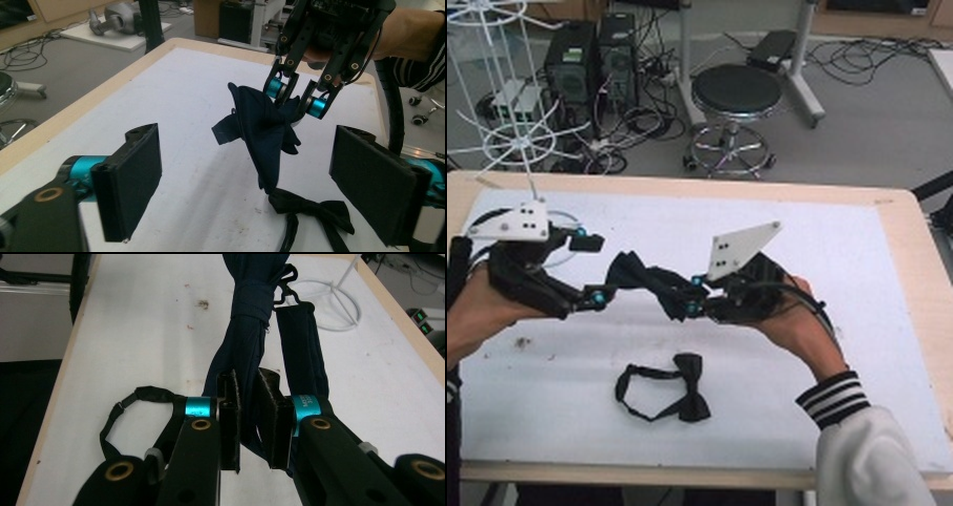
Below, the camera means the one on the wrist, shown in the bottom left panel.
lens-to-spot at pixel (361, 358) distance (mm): 339
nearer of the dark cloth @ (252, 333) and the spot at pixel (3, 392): dark cloth @ (252, 333)
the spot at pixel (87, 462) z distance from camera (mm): 212
